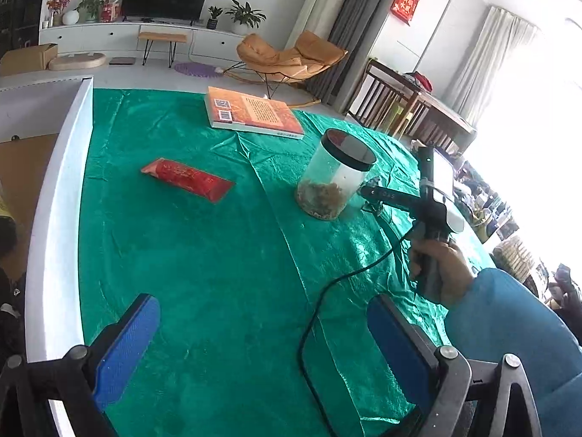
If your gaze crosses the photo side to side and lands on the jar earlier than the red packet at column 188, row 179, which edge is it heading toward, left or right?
left
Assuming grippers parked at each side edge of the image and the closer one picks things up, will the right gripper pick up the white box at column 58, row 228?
no
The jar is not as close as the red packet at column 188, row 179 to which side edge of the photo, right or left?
left
